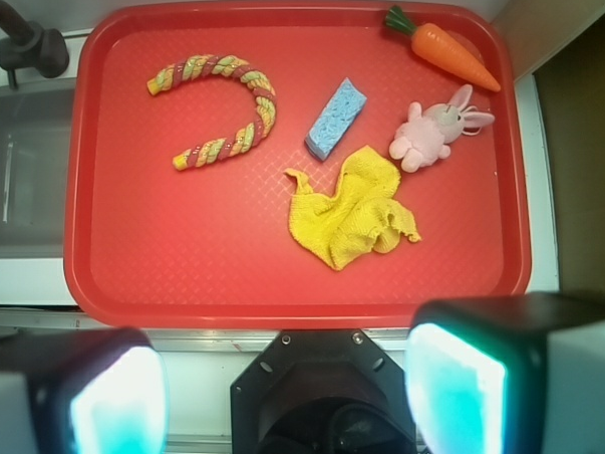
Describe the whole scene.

A red tray seen from above holds a twisted rope-like item, a blue sponge, a crumpled yellow cloth, a pink plush rabbit and an orange carrot. Two dark gripper parts with glowing pale cyan areas show at the bottom of the view. Part of a grey basin is visible to the left of the tray.

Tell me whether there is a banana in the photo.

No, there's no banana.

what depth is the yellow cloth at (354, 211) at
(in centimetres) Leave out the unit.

25.6

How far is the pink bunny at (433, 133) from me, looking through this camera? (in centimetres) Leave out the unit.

27.4

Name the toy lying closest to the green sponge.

The sponge is blue, not green; the rabbit is nearest.

